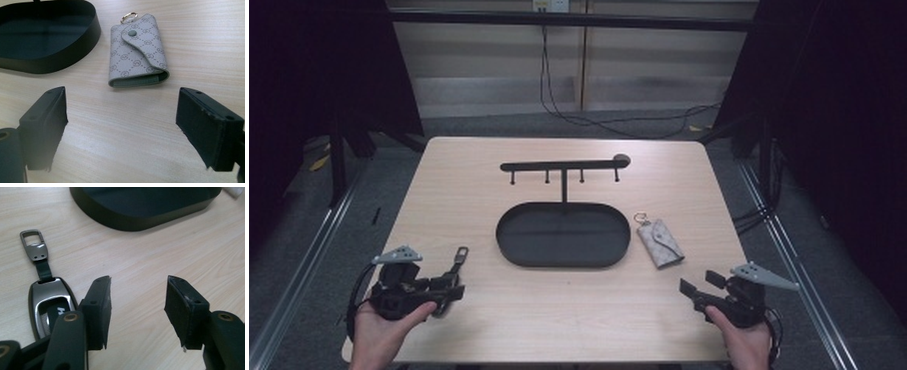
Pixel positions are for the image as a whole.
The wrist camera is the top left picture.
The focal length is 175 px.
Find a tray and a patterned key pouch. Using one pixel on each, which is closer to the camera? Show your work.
Tray: pixel (37, 59), depth ≈ 22.8 cm
Patterned key pouch: pixel (138, 51), depth ≈ 19.8 cm
Depths: 19.8 < 22.8
Closer: patterned key pouch
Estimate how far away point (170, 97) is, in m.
0.178
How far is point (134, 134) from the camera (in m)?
0.163
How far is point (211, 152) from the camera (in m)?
0.072
